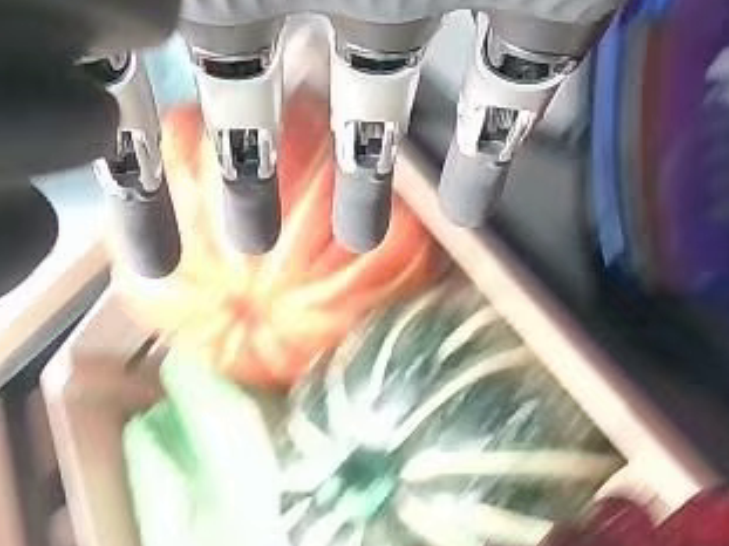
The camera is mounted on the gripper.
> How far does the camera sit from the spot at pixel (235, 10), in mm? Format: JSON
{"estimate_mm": 89}
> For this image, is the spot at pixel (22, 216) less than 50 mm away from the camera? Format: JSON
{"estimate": false}
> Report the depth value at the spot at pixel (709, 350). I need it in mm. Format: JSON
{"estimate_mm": 391}
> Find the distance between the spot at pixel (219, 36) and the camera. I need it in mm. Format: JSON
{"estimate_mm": 149}
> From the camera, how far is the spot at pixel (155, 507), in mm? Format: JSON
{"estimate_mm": 563}
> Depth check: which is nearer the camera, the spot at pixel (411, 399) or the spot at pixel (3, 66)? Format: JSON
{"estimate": "spot at pixel (3, 66)"}
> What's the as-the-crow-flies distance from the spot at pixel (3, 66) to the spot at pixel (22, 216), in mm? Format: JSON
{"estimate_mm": 13}
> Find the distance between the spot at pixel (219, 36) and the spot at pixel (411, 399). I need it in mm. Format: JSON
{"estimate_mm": 294}
